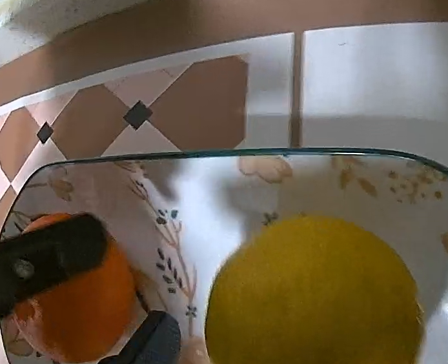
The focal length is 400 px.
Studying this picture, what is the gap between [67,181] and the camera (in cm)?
19.0

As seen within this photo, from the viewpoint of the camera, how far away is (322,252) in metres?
0.089

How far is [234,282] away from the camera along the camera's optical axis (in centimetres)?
9.4

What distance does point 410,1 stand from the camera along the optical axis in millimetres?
138

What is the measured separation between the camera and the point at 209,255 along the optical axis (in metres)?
0.164

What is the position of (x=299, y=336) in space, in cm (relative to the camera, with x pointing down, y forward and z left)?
(3.4, 8.3, -1.6)

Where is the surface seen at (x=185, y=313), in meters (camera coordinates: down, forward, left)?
(0.057, 0.168, 0.019)

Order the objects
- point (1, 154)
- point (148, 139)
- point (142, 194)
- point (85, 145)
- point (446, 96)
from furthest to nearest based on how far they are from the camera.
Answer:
point (1, 154) > point (85, 145) > point (148, 139) > point (142, 194) > point (446, 96)

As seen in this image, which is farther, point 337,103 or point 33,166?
point 33,166

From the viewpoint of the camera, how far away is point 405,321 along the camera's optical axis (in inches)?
3.22

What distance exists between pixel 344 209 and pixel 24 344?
207 mm

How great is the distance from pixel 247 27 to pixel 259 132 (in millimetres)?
51

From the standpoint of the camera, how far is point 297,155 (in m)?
0.126

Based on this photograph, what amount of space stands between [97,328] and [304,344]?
0.323ft

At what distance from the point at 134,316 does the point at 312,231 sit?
12.1cm

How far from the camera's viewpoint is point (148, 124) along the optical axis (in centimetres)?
19.6

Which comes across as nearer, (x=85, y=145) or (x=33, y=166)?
(x=85, y=145)

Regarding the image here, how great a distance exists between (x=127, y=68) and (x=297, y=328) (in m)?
0.171

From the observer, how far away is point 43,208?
205mm

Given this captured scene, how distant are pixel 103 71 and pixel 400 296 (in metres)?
0.196

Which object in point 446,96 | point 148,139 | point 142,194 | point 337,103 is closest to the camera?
point 446,96

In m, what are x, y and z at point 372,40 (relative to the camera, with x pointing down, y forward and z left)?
(-0.058, 0.145, -0.057)

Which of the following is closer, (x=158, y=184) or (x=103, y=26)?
(x=158, y=184)
